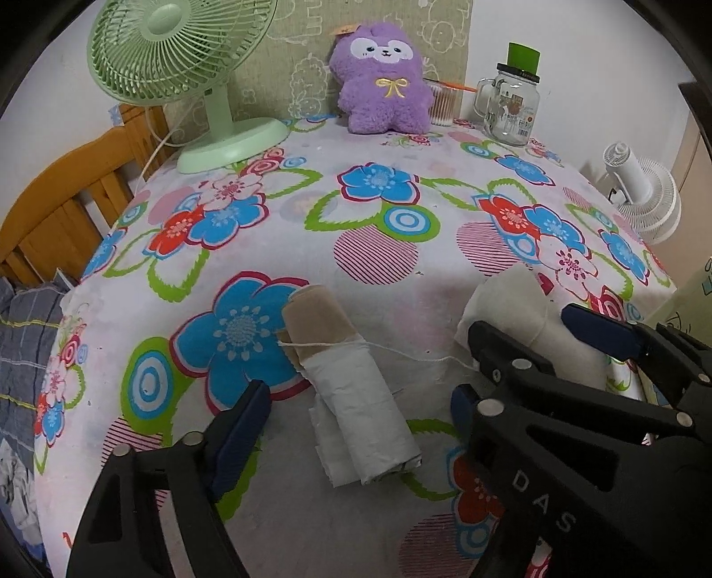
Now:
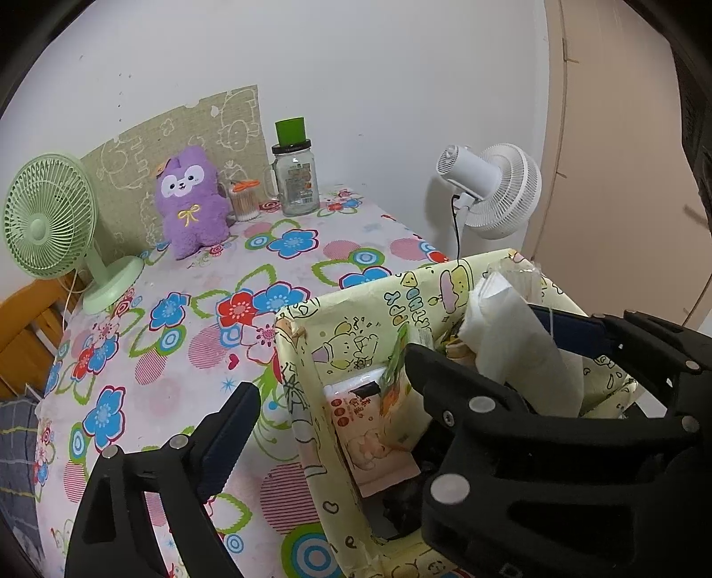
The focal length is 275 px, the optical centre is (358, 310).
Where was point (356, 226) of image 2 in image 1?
[573, 181]
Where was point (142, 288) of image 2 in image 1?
[300, 149]
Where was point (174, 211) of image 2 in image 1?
[370, 75]
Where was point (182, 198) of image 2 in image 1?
[385, 65]
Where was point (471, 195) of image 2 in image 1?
[625, 195]
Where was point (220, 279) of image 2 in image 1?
[453, 171]
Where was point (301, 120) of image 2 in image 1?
[534, 53]
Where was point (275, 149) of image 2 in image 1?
[502, 66]
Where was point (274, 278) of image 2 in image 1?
[533, 199]
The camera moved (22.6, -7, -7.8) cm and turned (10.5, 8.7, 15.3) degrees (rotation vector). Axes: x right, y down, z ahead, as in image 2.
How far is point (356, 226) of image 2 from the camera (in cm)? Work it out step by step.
In image 1: (573, 181)
Lens distortion: too large to triangulate
Estimated depth ≈ 44.1 cm
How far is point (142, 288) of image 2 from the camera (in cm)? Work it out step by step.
In image 1: (300, 149)
Lens distortion: too large to triangulate
Estimated depth ≈ 37.2 cm
